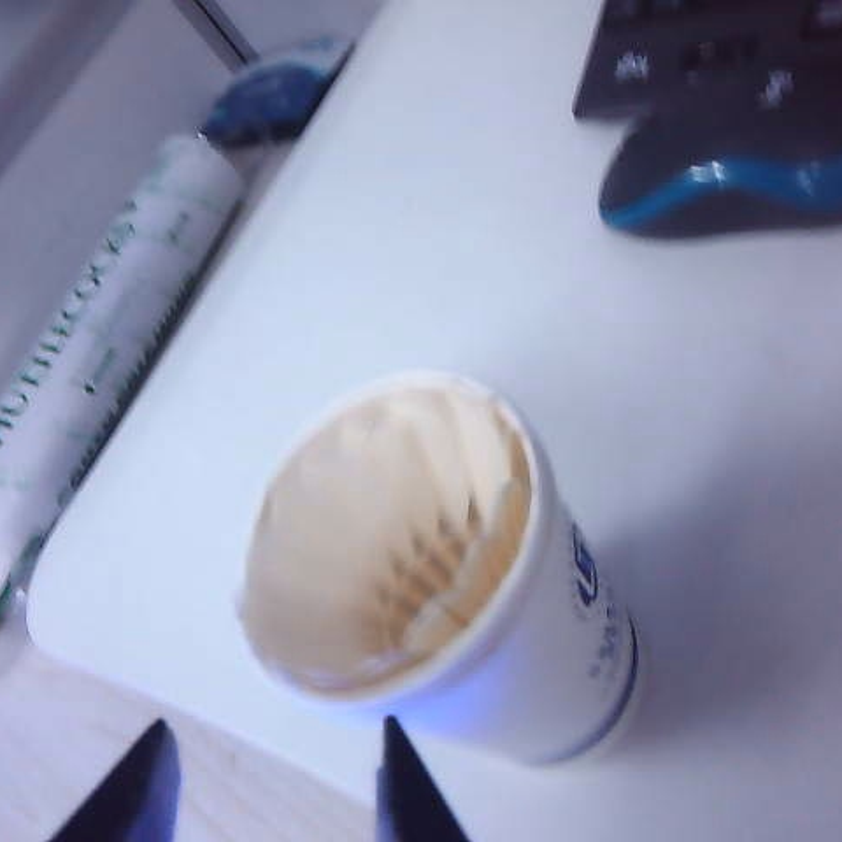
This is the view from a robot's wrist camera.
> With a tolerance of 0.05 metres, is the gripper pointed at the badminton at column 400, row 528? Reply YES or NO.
YES.
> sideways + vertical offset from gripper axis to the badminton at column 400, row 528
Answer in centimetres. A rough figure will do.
Right by 2 centimetres and down by 3 centimetres.
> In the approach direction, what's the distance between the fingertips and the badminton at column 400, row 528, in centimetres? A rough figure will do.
8 centimetres.
